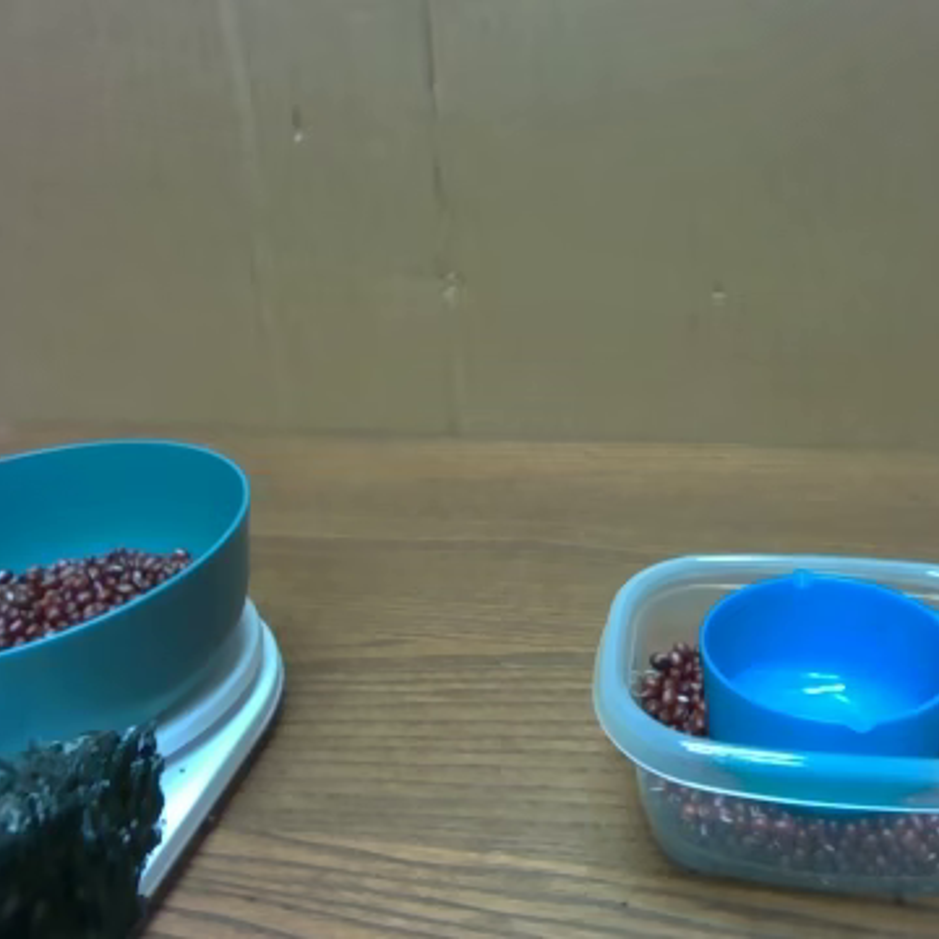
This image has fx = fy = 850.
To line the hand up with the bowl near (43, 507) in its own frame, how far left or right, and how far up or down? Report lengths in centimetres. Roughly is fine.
left: 25, down: 11
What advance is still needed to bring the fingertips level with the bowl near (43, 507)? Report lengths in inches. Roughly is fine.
11
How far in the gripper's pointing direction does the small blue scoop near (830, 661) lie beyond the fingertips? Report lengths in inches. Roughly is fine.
8
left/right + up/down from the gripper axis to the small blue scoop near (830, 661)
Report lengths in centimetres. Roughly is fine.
right: 10, down: 13
